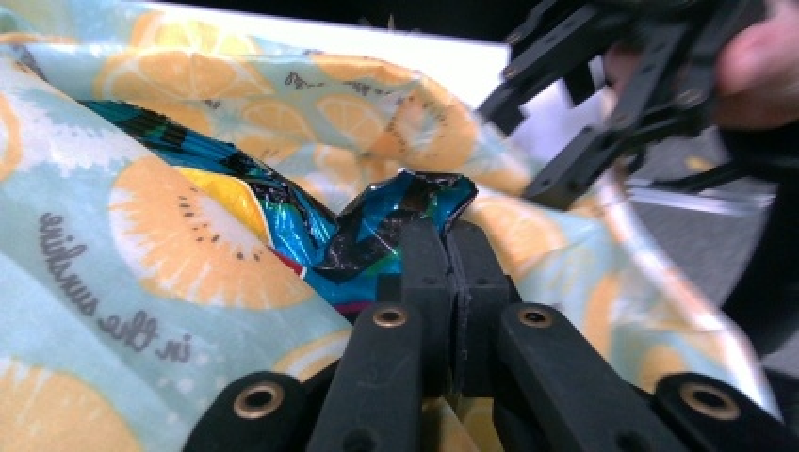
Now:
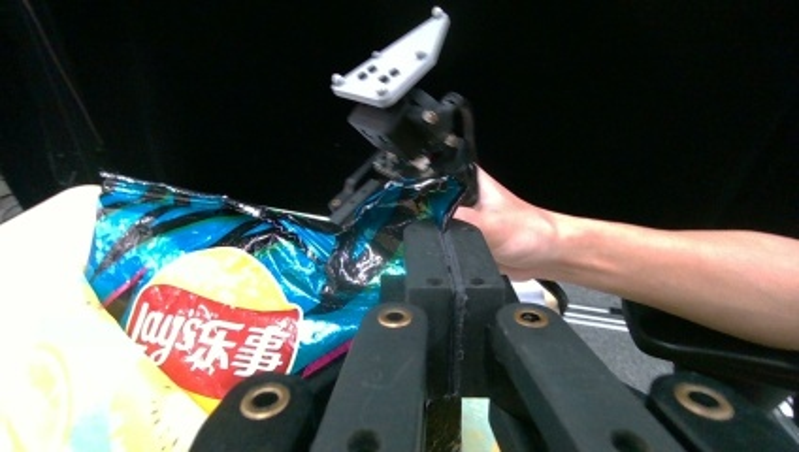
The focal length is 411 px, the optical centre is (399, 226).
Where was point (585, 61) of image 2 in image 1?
out of view
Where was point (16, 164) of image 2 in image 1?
out of view
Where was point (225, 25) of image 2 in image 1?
out of view
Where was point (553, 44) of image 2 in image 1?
out of view
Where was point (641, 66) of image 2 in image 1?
out of view
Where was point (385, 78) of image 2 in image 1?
out of view
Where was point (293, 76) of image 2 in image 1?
out of view
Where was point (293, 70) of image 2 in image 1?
out of view
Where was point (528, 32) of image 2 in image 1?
out of view
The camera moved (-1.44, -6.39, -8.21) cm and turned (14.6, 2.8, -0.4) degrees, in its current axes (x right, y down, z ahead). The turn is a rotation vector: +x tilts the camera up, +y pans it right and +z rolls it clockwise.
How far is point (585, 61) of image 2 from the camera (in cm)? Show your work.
Match in image 1: out of view, so can't triangulate
Estimated depth ≈ 105.2 cm
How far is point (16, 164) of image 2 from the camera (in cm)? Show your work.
Match in image 1: out of view, so can't triangulate
Estimated depth ≈ 112.5 cm
